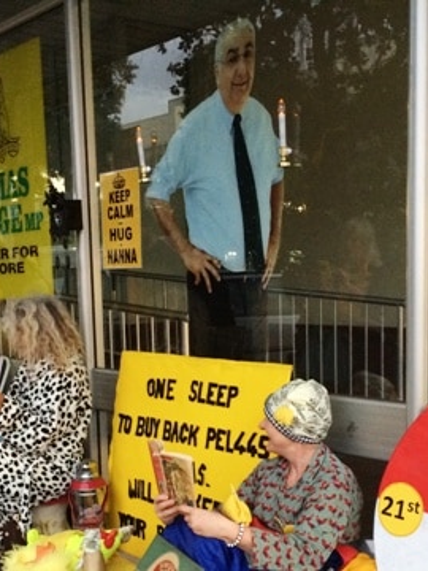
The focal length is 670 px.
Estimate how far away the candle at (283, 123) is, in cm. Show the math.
Opposite edges: (279, 98), (286, 155)
True size ≈ 32.9 cm
Size in pixels = √((286 - 279)² + (155 - 98)²) = 57 px
Depth = focal length · true size / size in pixels = 670 · 32.9 / 57 = 386.7 cm
